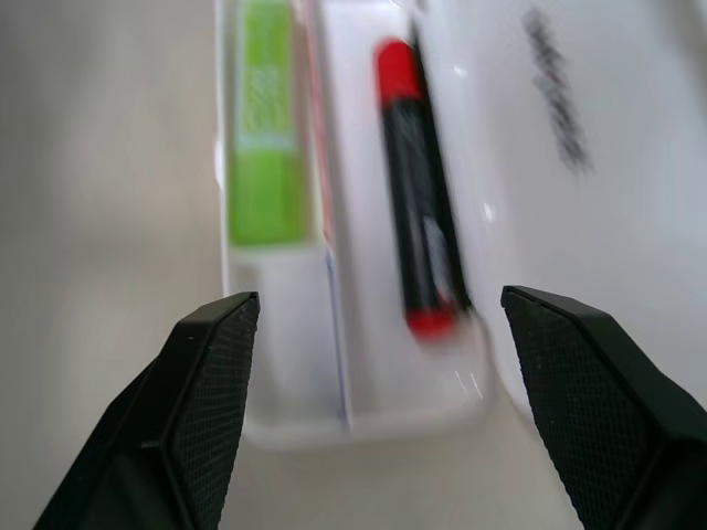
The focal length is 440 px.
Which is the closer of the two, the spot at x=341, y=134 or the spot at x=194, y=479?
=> The spot at x=194, y=479
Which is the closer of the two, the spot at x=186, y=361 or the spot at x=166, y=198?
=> The spot at x=186, y=361
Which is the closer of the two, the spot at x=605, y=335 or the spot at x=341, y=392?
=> The spot at x=605, y=335
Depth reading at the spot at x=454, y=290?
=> Roughly 14.8 centimeters
